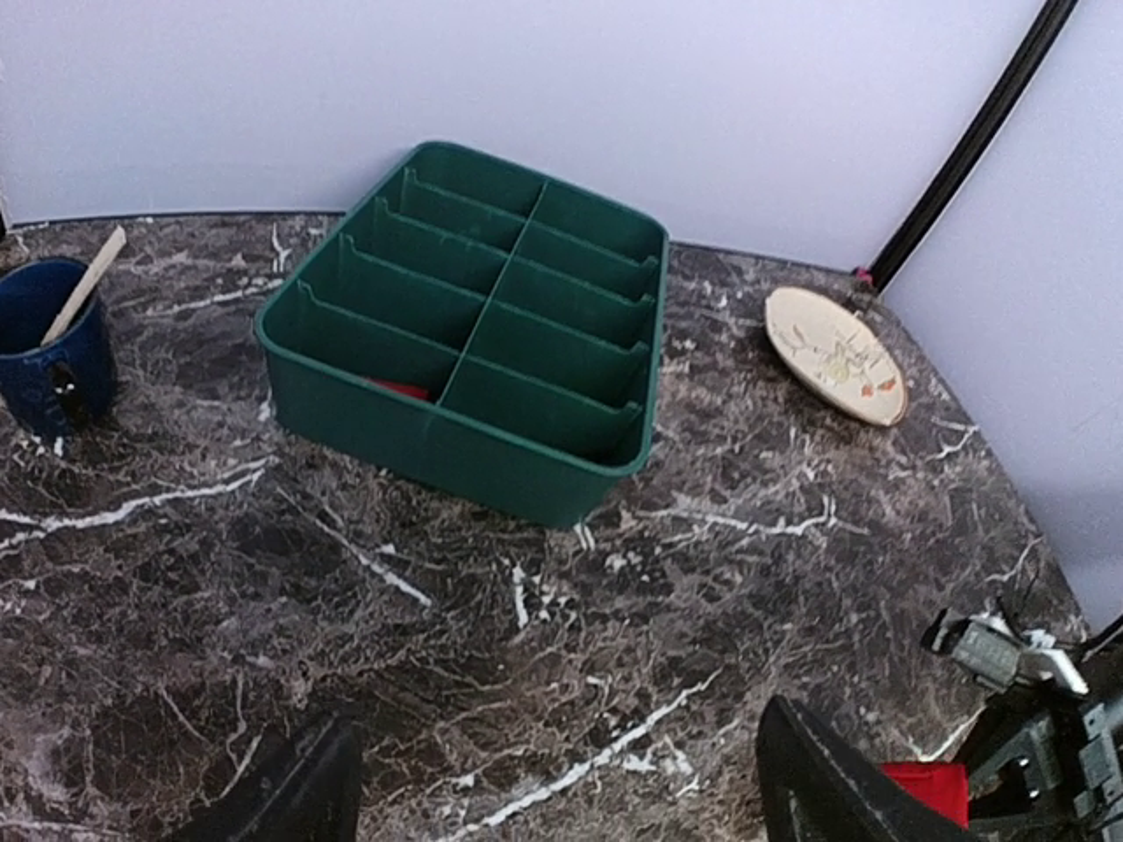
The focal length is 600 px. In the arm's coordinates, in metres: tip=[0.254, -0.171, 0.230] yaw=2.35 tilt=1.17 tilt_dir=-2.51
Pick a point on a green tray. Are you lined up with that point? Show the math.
Green tray: at (439, 253)
Where the gripper would land, going straight down: (411, 817)
Error right in the image ≈ -0.032 m (measured in the arm's xy plane; from this camera angle, the point appears right of the landing spot)
Error up in the image ≈ 0.372 m
Image right, in the arm's axes = (cos(yaw), sin(yaw)) = (cos(2.35), sin(2.35)) = (-0.703, 0.711)
Image up, in the arm's axes = (-sin(yaw), cos(yaw)) = (-0.711, -0.703)
Move = error right × image right + error up × image up = -0.032 × (-0.703, 0.711) + 0.372 × (-0.711, -0.703) = (-0.242, -0.284) m
New position = tip + move = (0.254, -0.171) + (-0.242, -0.284) = (0.012, -0.455) m
Distance to move = √((-0.242)² + (-0.284)²) = 0.373 m
Lined up (within 0.02 m)? 0.373 ≥ 0.02, so no
